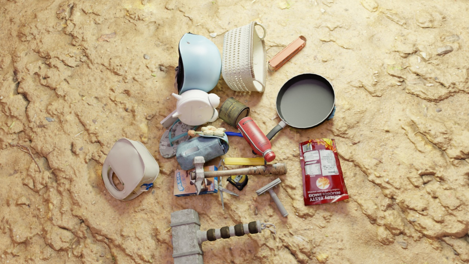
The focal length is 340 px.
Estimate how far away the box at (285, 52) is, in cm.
127.6
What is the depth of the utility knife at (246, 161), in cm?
114.6
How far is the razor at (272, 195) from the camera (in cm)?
107.8
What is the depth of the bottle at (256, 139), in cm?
113.1
